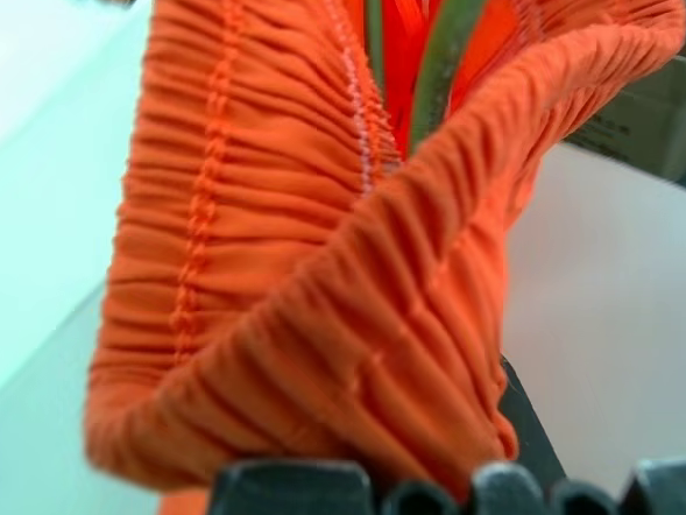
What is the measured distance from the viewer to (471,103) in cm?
9.4

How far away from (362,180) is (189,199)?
4.4 centimetres

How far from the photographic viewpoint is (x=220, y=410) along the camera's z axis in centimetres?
7.3

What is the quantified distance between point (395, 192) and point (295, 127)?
0.05 meters

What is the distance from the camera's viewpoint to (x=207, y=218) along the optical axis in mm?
109

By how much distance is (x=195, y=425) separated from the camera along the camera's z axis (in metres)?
0.07

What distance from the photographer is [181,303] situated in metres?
0.10

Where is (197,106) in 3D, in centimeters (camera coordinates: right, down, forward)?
(-3.6, -3.8, 11.4)

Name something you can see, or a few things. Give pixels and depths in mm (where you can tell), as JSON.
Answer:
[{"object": "gathered waistband", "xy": [332, 267], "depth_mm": 75}, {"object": "cardboard box", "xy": [663, 91]}]

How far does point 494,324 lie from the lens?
9.1 centimetres

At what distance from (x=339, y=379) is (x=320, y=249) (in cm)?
2.1

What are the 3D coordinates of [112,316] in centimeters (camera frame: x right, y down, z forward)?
(-5.1, 1.3, 10.2)

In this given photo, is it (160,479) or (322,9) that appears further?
(322,9)

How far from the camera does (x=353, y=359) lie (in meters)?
0.08

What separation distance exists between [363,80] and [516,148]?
5.6 centimetres

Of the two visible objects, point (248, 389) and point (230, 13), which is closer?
point (248, 389)

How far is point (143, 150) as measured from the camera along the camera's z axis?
11.1 cm

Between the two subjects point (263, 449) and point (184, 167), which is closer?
point (263, 449)
